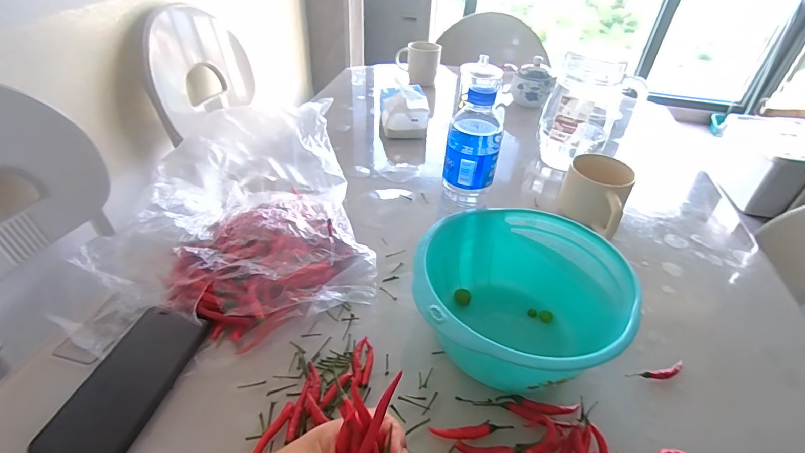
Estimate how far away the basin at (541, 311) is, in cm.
44.4
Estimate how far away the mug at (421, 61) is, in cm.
108.5
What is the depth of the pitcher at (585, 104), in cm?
73.3
